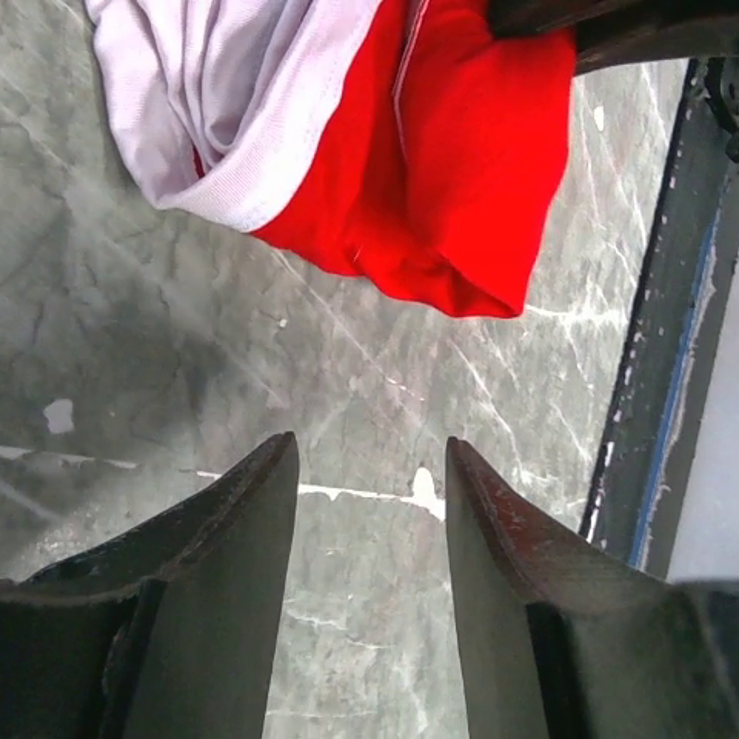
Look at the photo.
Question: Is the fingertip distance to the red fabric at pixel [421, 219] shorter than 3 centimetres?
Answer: no

